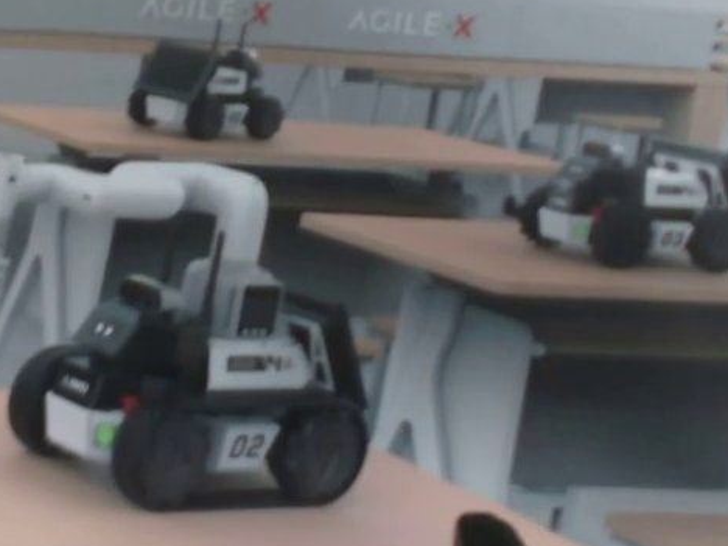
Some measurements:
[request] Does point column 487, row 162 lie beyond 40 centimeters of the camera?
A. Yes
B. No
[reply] B
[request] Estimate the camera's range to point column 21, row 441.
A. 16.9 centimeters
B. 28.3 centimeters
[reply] A
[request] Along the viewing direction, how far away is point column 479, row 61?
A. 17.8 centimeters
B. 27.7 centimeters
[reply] A
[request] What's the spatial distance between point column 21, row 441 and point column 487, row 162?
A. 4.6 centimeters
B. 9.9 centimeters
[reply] B
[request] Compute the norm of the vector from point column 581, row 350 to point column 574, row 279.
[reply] 1.3 centimeters
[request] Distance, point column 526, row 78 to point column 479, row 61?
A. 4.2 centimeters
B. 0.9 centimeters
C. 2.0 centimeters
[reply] B
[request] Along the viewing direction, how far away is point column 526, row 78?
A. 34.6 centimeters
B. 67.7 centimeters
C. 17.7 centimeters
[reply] C
